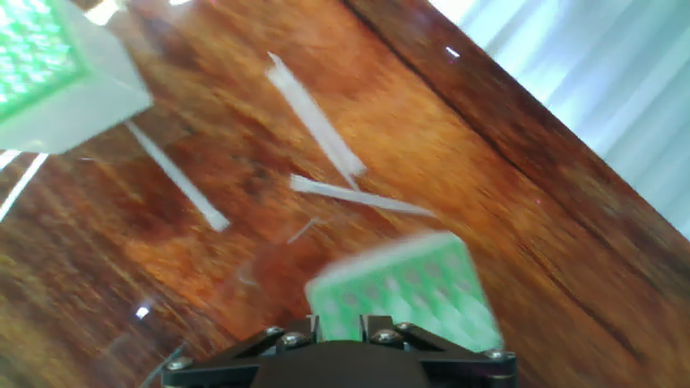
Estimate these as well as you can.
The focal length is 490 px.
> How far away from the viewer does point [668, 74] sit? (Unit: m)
0.414
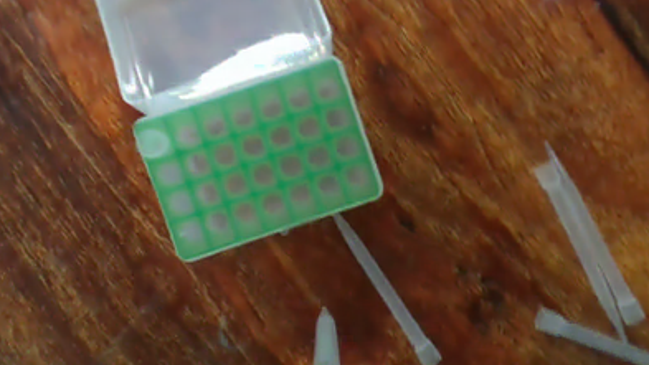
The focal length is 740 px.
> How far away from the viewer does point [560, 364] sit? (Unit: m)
0.571
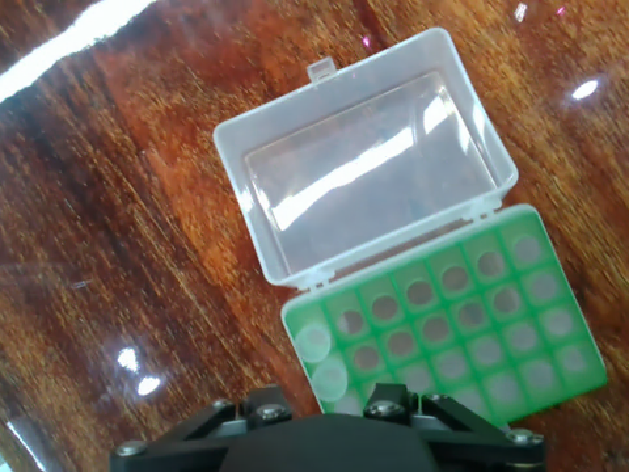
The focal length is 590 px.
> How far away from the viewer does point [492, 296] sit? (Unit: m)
0.257
